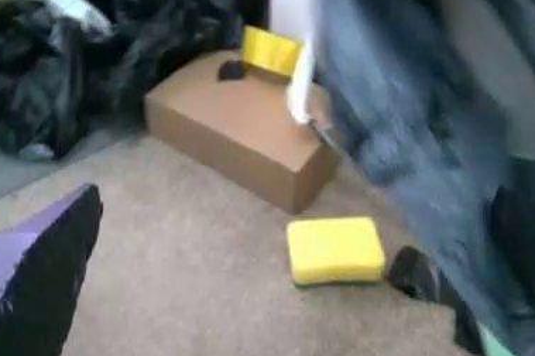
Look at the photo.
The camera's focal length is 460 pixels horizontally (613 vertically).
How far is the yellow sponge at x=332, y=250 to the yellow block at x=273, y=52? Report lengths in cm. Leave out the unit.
29.9

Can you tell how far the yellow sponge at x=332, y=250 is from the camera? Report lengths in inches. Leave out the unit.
22.0

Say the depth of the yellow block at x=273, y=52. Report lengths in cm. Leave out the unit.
75.0

